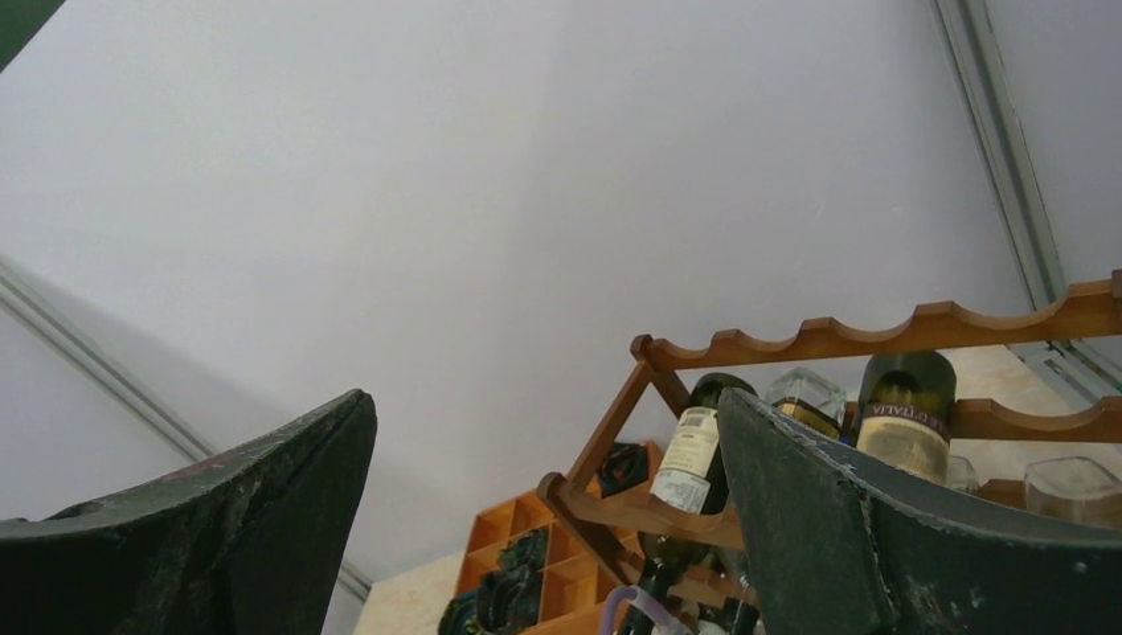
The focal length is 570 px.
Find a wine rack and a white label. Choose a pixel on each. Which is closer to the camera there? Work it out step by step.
Wine rack: at (945, 324), depth ≈ 44.5 cm
White label: at (679, 486), depth ≈ 56.5 cm
Comparison: 44.5 < 56.5
Closer to the camera: wine rack
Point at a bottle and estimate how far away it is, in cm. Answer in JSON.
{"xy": [905, 402], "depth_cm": 48.4}
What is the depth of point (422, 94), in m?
0.666
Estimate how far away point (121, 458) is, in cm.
86.2
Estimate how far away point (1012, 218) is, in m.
0.651
